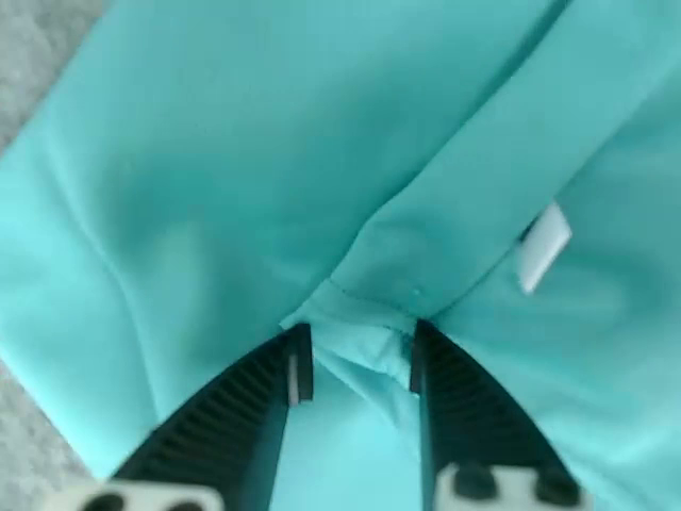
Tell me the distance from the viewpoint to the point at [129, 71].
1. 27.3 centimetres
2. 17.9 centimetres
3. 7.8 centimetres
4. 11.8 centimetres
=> 4
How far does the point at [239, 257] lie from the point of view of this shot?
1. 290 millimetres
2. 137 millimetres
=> 2
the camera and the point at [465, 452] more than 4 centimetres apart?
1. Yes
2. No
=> 1
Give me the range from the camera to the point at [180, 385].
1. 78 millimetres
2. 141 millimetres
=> 2
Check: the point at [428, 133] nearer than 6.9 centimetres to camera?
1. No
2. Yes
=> 1
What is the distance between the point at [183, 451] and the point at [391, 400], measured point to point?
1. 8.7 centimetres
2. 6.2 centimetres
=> 2
